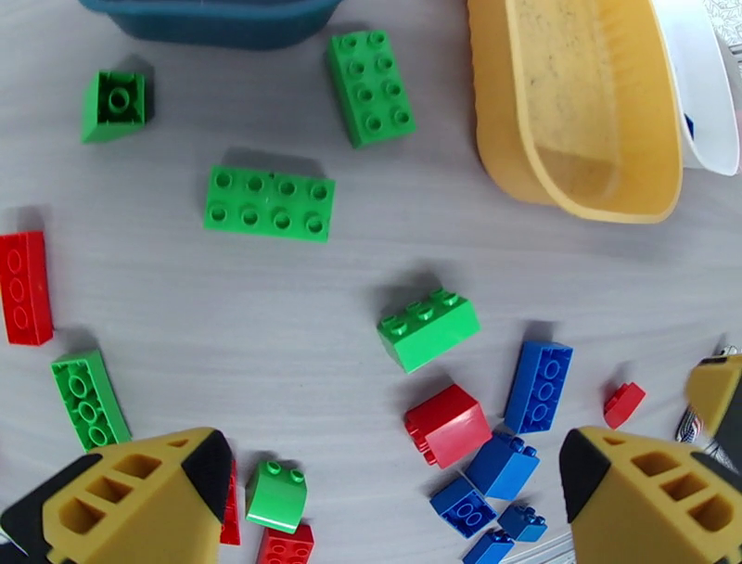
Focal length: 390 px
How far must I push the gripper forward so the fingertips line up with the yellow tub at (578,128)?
Roughly 0.213 metres.
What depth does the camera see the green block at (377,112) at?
Roughly 0.191 metres.
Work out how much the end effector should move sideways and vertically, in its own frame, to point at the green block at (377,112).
Left by 0.005 metres and up by 0.071 metres.
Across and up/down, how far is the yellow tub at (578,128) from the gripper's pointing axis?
Right by 0.145 metres and up by 0.067 metres.
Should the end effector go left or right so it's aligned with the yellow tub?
Right.
